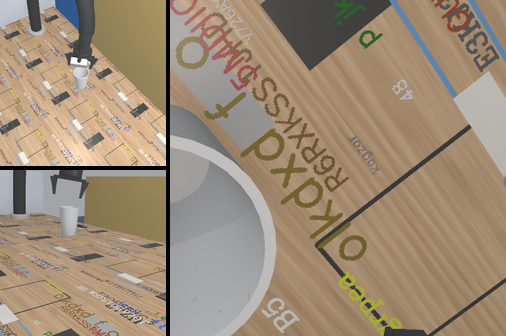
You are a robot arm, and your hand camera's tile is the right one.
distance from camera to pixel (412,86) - 23.2 cm
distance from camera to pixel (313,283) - 24.8 cm
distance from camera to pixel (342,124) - 22.8 cm
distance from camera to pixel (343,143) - 23.1 cm
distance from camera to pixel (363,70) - 22.3 cm
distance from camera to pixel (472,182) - 25.6 cm
